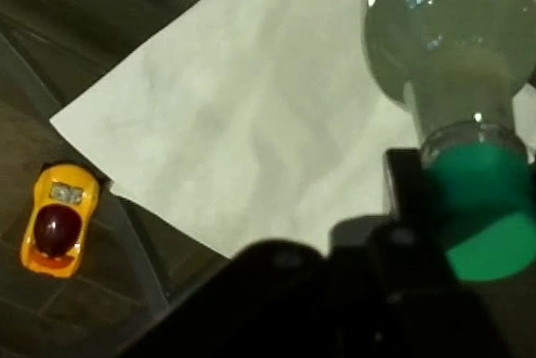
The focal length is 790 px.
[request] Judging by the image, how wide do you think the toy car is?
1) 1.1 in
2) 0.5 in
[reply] 1)
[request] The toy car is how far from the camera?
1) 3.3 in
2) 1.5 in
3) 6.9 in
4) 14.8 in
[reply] 4)
